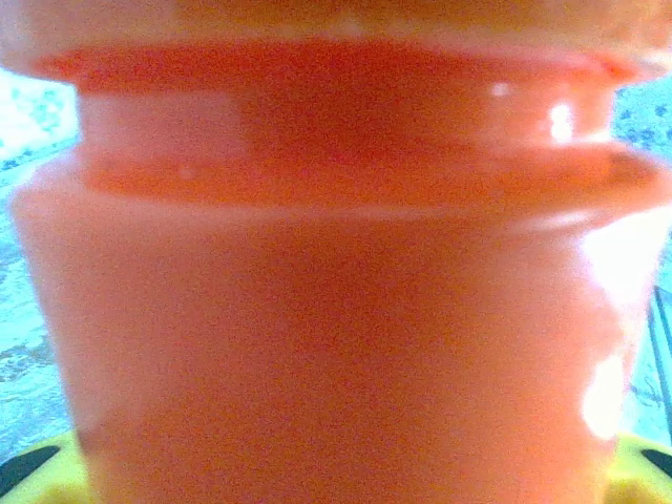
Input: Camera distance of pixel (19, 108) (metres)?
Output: Approx. 0.426 m
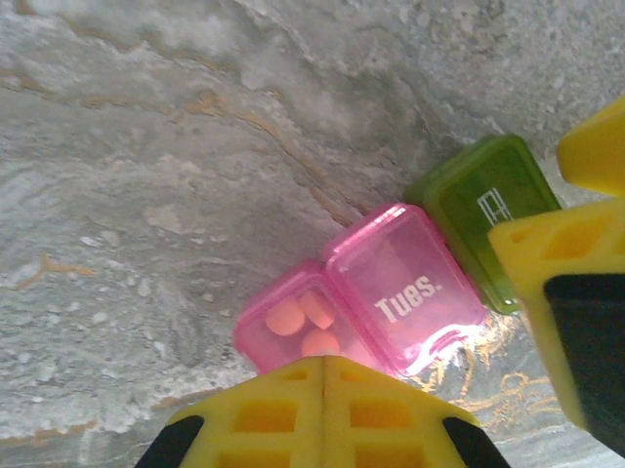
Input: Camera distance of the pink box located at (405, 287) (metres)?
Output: Approx. 0.095 m
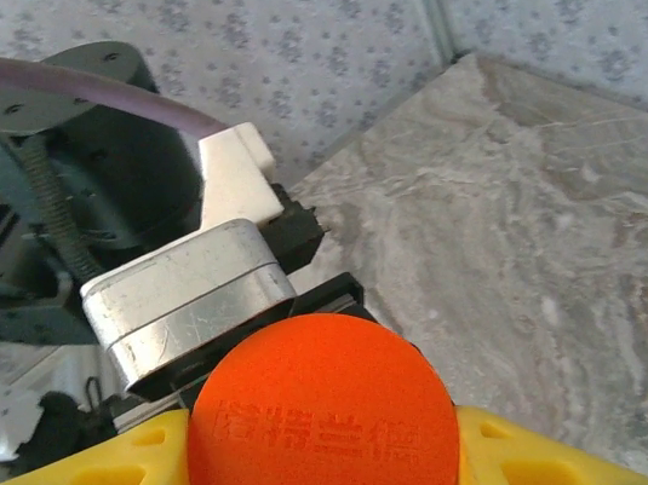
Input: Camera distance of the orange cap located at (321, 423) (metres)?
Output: Approx. 0.078 m
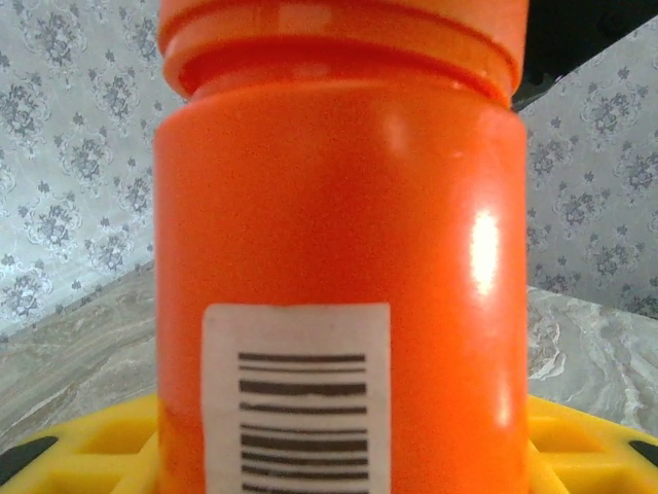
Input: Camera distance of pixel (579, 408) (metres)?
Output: Approx. 0.376 m
